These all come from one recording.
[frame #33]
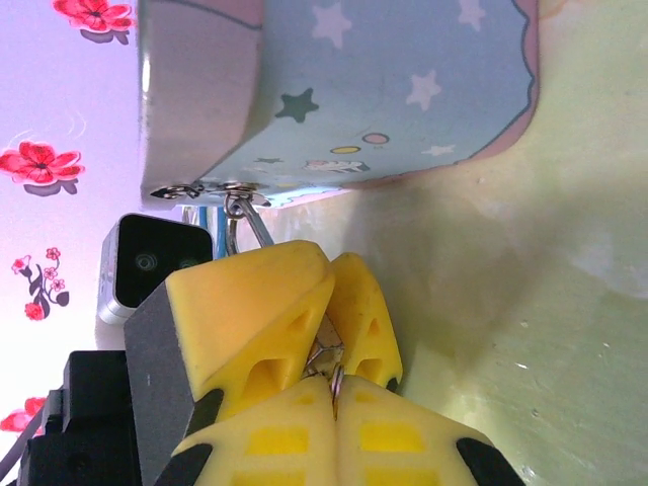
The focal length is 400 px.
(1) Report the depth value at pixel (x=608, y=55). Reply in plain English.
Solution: 6.8 cm.
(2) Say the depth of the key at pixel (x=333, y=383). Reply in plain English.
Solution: Around 8.6 cm.
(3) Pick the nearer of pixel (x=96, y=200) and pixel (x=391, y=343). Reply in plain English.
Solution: The nearer one is pixel (x=391, y=343).
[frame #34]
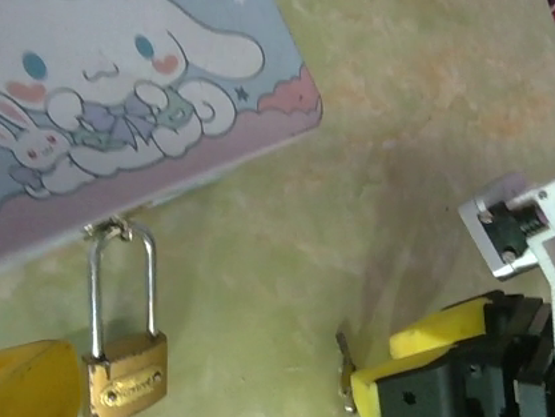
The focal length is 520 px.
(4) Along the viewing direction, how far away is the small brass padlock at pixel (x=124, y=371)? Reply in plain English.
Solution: Roughly 19.6 cm from the viewpoint.
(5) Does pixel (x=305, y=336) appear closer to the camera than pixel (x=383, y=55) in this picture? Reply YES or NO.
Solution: YES.
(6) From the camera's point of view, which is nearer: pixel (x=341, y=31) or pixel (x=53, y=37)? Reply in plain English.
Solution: The nearer one is pixel (x=53, y=37).
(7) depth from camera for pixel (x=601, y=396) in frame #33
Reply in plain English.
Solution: The depth is 7.0 cm.
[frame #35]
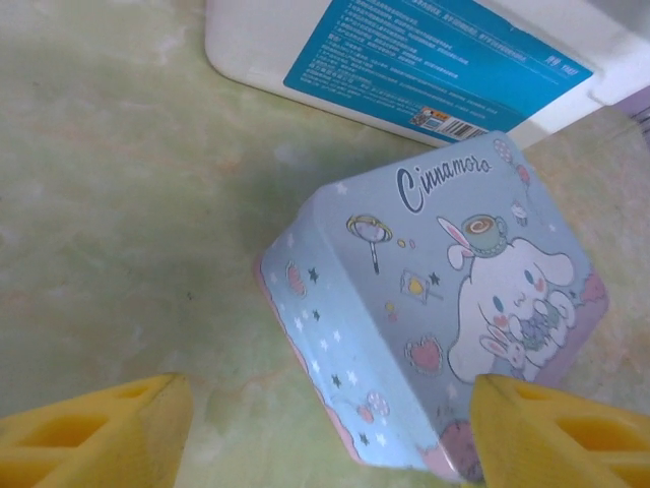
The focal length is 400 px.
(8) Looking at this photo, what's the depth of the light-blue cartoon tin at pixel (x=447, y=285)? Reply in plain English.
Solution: Estimated at 17.6 cm.
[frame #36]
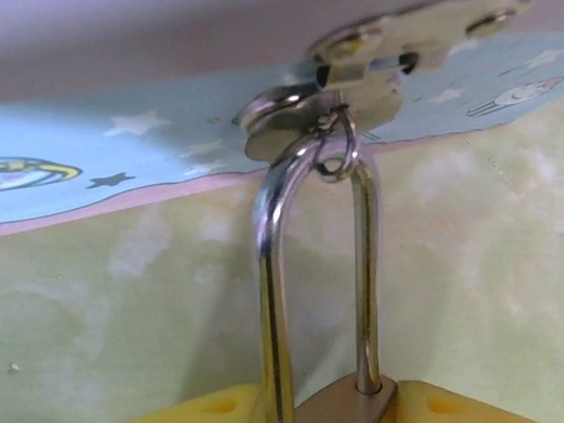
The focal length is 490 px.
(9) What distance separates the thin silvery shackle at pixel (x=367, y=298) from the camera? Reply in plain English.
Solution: It's about 8.5 cm away.
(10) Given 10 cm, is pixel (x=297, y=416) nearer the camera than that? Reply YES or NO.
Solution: YES.
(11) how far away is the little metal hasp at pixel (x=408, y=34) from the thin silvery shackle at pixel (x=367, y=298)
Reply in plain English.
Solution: I'd say 5.1 cm.
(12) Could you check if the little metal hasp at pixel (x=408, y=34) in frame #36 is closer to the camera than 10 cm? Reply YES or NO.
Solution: YES.
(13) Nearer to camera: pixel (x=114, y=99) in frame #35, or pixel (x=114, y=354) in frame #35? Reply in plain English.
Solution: Going with pixel (x=114, y=354) in frame #35.
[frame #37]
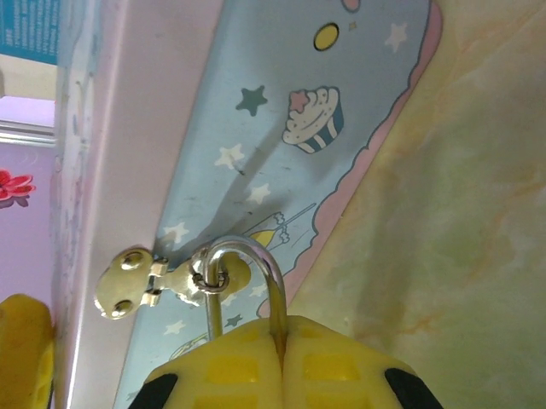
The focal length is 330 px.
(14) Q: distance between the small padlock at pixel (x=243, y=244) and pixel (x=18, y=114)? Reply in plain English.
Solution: They're about 79.9 cm apart.
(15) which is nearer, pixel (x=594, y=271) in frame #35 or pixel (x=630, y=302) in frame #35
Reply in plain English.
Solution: Pixel (x=594, y=271) in frame #35 is the nearer one.
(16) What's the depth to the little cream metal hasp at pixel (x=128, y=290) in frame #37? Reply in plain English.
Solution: Roughly 8.1 cm.
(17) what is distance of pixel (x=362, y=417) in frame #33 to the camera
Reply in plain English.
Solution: Roughly 7.1 cm.
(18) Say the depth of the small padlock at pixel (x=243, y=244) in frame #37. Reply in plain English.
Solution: It's 8.1 cm away.
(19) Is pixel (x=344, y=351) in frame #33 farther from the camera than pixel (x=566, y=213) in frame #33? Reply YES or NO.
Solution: YES.
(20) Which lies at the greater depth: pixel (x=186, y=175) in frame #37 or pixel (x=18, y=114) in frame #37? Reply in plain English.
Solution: pixel (x=18, y=114) in frame #37
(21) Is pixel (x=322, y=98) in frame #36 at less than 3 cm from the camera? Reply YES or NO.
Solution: NO.
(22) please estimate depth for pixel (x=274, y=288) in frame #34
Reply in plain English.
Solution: Maybe 26.8 cm.
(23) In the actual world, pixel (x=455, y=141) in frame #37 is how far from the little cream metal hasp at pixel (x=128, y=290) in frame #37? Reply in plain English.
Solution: Just about 8.8 cm.
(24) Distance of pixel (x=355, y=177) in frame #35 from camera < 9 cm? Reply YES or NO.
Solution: NO.
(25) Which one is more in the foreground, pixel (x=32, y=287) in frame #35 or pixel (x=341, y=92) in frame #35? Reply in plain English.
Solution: Pixel (x=32, y=287) in frame #35 is nearer the lens.
